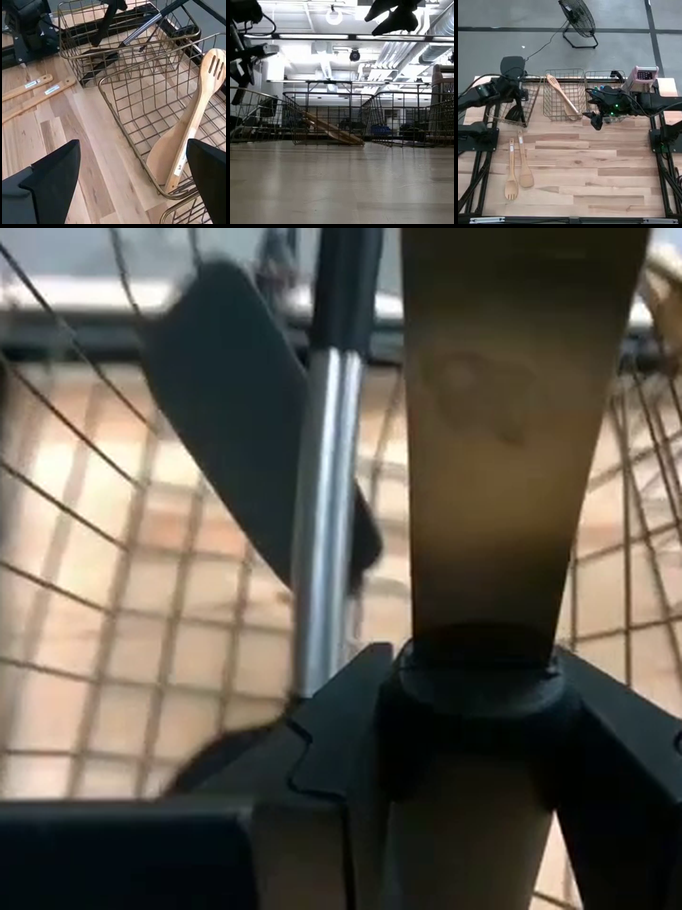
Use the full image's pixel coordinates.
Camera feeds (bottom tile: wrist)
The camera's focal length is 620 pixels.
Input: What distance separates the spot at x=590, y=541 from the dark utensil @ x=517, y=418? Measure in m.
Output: I get 0.256 meters.
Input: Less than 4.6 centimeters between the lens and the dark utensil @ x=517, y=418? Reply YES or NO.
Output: NO
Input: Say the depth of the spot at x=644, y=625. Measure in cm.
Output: I'd estimate 28.6 centimeters.
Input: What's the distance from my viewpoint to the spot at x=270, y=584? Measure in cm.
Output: Close to 27.5 centimeters.
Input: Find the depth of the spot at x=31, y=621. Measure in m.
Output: Estimated at 0.263 meters.
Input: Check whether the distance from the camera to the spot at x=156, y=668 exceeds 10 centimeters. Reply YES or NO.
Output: YES
